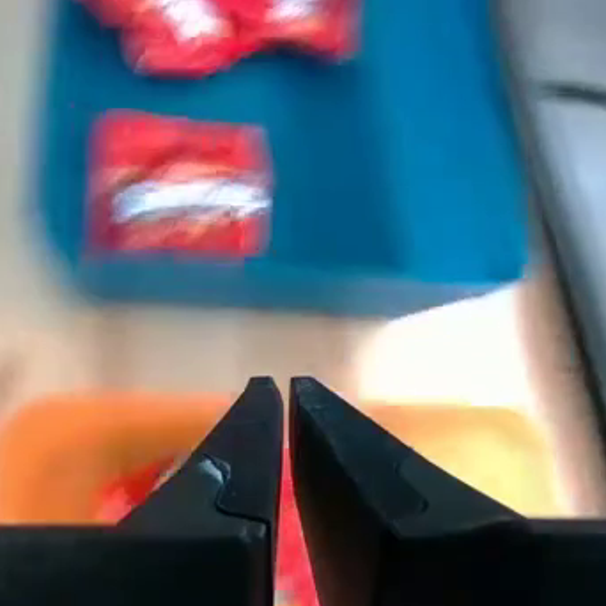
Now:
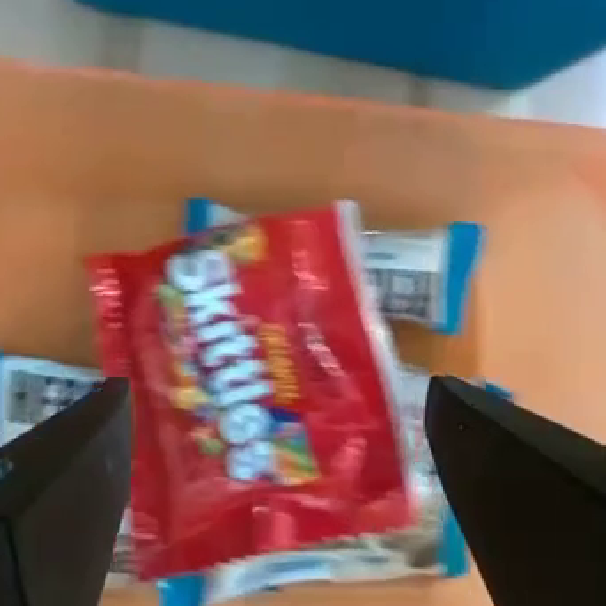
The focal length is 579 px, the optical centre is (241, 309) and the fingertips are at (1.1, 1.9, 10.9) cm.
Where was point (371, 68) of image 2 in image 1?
[296, 319]
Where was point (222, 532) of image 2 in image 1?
out of view
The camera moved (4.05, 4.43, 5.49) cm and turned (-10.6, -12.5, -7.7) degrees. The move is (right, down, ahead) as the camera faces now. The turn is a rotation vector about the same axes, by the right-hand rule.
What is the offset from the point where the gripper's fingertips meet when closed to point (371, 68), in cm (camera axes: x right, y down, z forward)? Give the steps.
In image 1: (296, 319)
Lens distortion: small
With the camera's turn undone = (296, 319) rotated by (10.6, 12.5, 7.7) degrees = (435, 225)
Shift in y = 225 − 68 = 157 px
Pixels from centre = 225 − 309 = -84 px
Depth = (focal length × move down − pixels from centre × move ahead) / shift = (579 × 4.43 − (-84) × 5.49) / 157 = (2564.97 − (-461.16)) / 157 = 3026.13 / 157 = 19.3 cm
Right of the camera = (x − centre x) × depth / focal length = (371 − 241) × 19.3 / 579 = 4.3 cm
Down from the camera = (y − centre y) × depth / focal length = (68 − 309) × 19.3 / 579 = -8.0 cm
Offset = (right, down, depth) − fingertips = (4.3, -8.0, 19.3) − (1.1, 1.9, 10.9) = (3.2, -9.9, 8.4) cm
Would closing now pinch that exact spot? no
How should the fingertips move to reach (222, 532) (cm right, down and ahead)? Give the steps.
In image 1: out of view, so can't triangulate
Depth ≈ 13.1 cm
Right of the camera = (x − centre x) × depth / focal length = (222 − 241) × 13.1 / 579 = -0.4 cm
Down from the camera = (y − centre y) × depth / focal length = (532 − 309) × 13.1 / 579 = 5.0 cm
Offset = (right, down, depth) − fingertips = (-0.4, 5.0, 13.1) − (1.1, 1.9, 10.9) = (-1.5, 3.1, 2.2) cm
Would closing now pinch that exact spot? no
